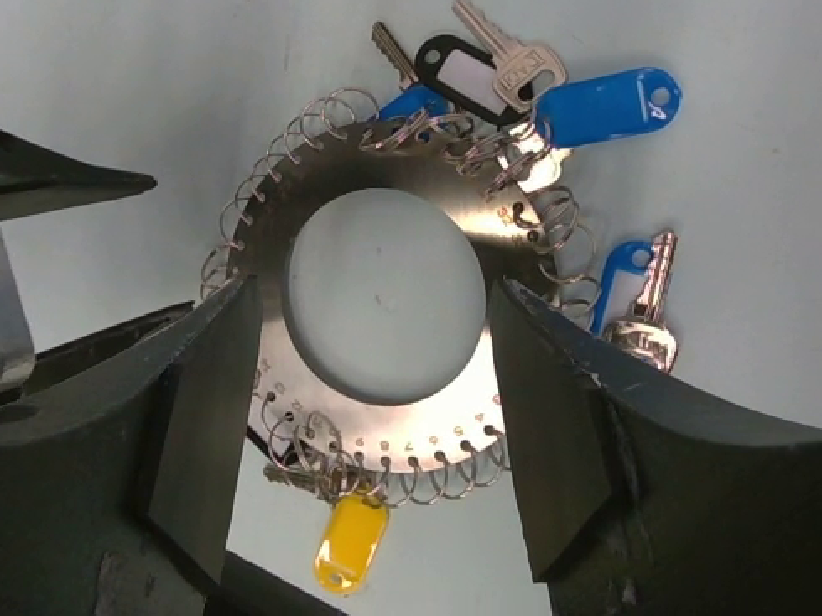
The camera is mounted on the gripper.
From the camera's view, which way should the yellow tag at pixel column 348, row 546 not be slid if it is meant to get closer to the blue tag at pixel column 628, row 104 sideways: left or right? left
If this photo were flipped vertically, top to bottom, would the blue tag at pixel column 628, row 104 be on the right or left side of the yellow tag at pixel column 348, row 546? right
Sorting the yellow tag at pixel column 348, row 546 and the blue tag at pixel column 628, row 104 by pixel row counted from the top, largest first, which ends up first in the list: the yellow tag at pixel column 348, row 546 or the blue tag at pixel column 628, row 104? the yellow tag
